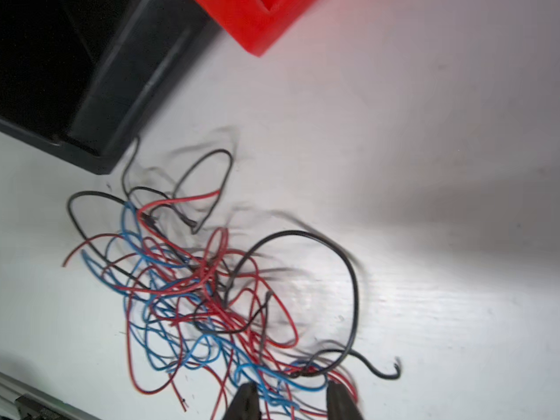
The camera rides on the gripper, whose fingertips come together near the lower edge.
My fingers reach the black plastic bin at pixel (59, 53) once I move fourteen centimetres left, ten centimetres up and fourteen centimetres forward.
